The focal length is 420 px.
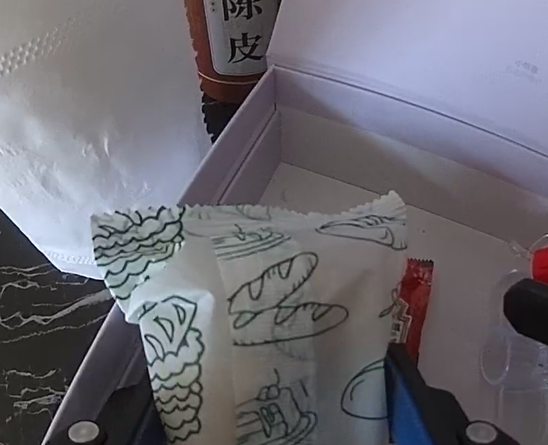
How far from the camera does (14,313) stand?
162mm

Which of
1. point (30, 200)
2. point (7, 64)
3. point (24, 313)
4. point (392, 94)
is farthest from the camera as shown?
point (24, 313)

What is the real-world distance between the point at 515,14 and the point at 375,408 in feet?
0.440

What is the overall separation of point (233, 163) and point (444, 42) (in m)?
0.086

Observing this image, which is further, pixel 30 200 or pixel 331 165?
pixel 331 165

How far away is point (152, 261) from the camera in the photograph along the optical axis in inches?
3.55

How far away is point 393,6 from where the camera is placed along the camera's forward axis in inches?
5.11

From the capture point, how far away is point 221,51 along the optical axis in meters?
0.189

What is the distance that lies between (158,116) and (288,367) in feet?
0.264

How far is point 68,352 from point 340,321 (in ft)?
0.400

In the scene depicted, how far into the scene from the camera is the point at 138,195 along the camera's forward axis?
132mm

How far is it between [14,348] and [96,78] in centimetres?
12.8

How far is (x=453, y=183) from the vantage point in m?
0.159

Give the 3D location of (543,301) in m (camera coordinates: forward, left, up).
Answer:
(0.096, -0.073, -0.021)

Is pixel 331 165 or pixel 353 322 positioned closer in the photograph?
pixel 353 322

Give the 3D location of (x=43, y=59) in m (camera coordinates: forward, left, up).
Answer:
(0.082, 0.053, 0.038)

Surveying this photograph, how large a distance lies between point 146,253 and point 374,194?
0.120 meters

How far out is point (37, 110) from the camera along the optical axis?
9.0 centimetres

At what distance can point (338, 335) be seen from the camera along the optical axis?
0.090 m

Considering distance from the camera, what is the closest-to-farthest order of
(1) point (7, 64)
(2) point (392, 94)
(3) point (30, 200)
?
(1) point (7, 64), (3) point (30, 200), (2) point (392, 94)

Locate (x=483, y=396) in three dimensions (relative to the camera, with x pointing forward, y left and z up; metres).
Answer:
(0.136, -0.080, -0.066)

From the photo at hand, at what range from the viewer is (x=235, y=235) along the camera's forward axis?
90 mm
